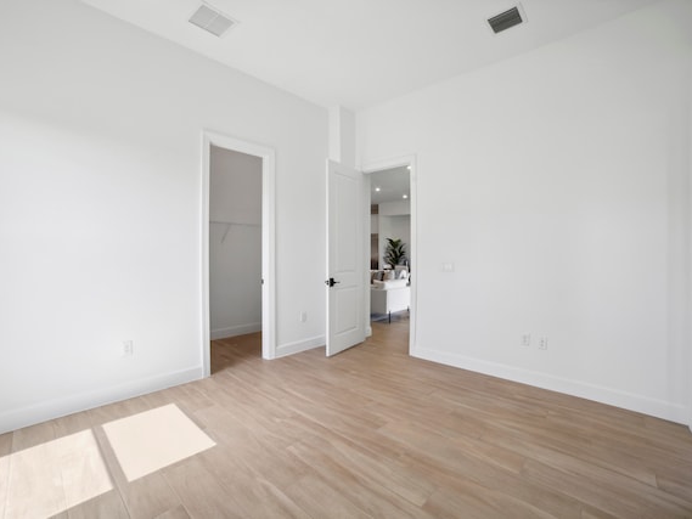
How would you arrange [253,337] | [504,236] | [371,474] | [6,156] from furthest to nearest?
[253,337], [504,236], [6,156], [371,474]

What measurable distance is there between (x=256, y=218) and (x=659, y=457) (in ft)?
16.4

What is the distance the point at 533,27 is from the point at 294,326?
12.7 ft

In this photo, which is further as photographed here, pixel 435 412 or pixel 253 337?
pixel 253 337

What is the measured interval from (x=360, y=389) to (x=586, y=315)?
6.84 ft

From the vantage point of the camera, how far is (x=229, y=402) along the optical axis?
9.28ft

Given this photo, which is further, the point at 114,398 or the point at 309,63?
the point at 309,63

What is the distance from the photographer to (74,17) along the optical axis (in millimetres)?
2619

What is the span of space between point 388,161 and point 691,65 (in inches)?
107

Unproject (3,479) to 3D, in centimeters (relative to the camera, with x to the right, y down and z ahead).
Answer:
(-190, 122, 186)

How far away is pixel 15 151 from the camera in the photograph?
237 centimetres

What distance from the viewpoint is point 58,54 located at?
255 centimetres

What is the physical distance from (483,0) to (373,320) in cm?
479

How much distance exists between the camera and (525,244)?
3.29 m

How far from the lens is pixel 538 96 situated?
3214mm

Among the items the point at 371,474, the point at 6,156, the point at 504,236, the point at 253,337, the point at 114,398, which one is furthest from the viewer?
the point at 253,337

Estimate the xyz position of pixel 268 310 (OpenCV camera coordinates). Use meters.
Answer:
(-0.92, 0.60, 3.98)

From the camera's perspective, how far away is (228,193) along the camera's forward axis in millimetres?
4955

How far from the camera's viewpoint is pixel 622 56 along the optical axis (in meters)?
2.79

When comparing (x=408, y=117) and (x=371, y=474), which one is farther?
(x=408, y=117)

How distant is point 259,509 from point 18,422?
6.67 feet

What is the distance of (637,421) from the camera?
2.55 metres

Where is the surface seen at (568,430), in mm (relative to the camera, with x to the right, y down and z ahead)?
(1578, 1217, 2413)
